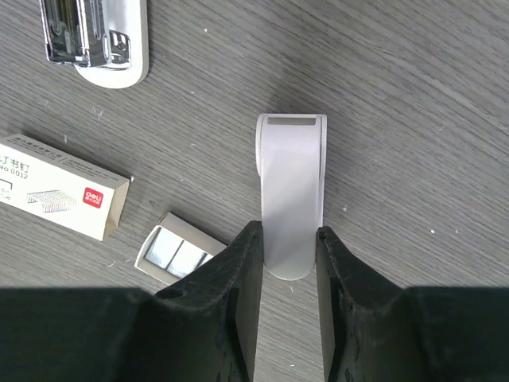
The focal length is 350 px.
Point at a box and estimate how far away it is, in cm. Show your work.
Position in the image: (45, 182)
Edges: (41, 216), (65, 153)
Size in pixels = √((65 - 41)² + (216 - 153)²) = 67 px
Physical size ≈ 3.2 cm
Depth = focal length × physical size / size in pixels = 350 × 3.2 / 67 = 16.7 cm
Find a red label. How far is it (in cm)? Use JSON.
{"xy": [92, 199], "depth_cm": 15.4}
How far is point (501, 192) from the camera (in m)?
0.158
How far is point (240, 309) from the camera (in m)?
0.082
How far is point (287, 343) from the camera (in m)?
0.204
